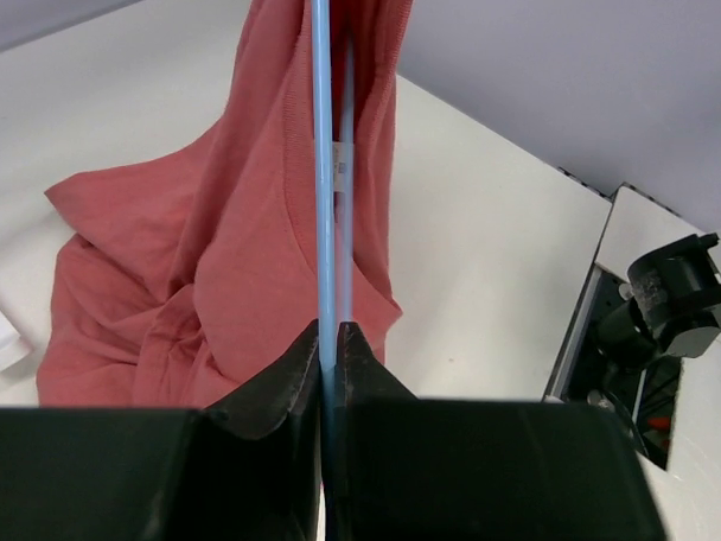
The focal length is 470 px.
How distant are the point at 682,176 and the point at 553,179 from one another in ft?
0.562

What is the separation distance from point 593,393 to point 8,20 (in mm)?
772

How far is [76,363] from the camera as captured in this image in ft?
1.087

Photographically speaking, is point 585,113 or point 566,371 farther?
point 585,113

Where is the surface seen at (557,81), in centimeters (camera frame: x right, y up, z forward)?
(27.0, 25.8, 63.9)

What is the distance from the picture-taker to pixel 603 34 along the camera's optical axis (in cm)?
58.1

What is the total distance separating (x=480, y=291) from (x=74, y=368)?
38.4 cm

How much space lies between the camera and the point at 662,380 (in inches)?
19.73

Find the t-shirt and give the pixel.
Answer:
[211,284]

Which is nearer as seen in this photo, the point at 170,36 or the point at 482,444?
the point at 482,444

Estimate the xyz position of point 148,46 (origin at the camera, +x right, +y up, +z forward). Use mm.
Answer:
(-273, 288, 588)

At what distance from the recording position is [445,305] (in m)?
0.479

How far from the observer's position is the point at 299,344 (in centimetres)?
11.7

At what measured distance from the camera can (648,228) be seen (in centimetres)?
63.5

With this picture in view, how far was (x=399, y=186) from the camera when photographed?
562 mm

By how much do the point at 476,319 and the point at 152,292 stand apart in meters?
0.310

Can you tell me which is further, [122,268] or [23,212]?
[23,212]

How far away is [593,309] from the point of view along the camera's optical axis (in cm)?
52.0
